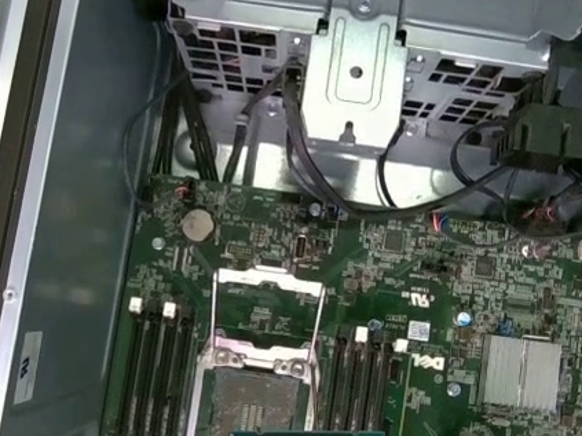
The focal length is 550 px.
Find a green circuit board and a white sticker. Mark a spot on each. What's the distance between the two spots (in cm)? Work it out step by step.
Green circuit board: pixel (410, 318), depth ≈ 33.9 cm
White sticker: pixel (28, 363), depth ≈ 22.7 cm
Gap across the image ≈ 18.7 cm
Depth gap = 33.9 − 22.7 = 11.2 cm
Straight-line distance = √(gap across the image² + depth gap²) = √(18.7² + 11.2²) = 21.8 cm
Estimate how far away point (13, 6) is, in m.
0.372
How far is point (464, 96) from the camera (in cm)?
31.6
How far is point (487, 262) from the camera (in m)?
0.341
